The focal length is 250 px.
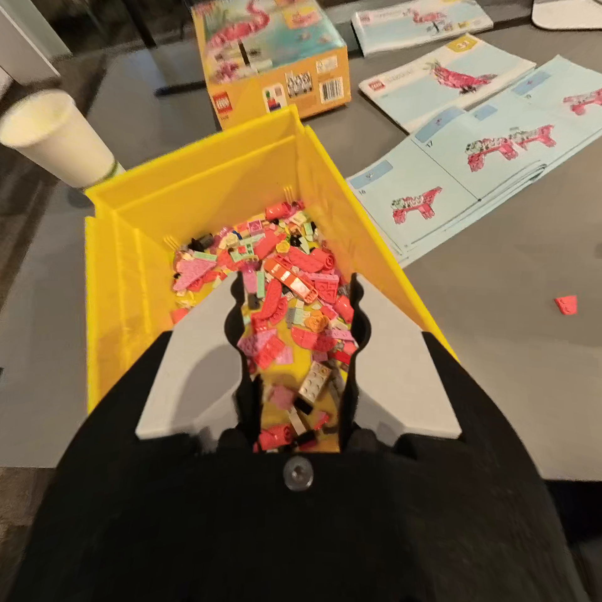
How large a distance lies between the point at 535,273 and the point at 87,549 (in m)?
0.34

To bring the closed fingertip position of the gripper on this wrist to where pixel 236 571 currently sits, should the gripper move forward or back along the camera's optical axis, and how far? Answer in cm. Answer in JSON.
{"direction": "back", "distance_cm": 11.3}

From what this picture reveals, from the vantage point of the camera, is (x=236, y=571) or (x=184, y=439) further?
(x=184, y=439)

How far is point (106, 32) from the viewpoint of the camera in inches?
92.60

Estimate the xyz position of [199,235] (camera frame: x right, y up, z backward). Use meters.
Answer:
(-0.125, 0.080, -0.312)

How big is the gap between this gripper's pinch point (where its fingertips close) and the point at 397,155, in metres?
0.26

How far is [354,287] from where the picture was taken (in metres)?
0.13

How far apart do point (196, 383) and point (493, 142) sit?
1.190 ft

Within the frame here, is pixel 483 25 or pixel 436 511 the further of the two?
pixel 483 25

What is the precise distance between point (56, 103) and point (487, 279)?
526 mm

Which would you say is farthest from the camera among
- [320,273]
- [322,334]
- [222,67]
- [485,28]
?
[485,28]

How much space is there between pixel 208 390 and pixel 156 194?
256 millimetres

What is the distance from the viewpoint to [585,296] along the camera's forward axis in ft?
0.75

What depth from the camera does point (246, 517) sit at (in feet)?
0.14

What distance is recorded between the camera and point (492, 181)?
26.2cm

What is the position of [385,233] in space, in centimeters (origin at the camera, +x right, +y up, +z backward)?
(9.6, 7.7, -28.6)

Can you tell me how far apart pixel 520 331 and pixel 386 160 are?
0.24 metres

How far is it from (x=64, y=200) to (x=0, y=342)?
226mm

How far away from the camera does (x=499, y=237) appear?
26.4cm

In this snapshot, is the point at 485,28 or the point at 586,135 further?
the point at 485,28

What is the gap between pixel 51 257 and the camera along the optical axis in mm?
355

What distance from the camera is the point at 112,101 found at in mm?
482

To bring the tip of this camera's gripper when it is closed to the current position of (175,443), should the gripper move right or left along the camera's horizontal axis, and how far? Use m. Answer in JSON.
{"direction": "left", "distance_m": 0.029}

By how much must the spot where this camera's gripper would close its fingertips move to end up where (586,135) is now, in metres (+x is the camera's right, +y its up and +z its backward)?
(0.329, 0.175, -0.139)

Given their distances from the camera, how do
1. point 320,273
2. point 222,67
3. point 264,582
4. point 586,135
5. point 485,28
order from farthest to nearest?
point 485,28, point 222,67, point 586,135, point 320,273, point 264,582

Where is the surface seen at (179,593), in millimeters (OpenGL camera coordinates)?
(-18, -43, -37)

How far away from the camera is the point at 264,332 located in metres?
0.25
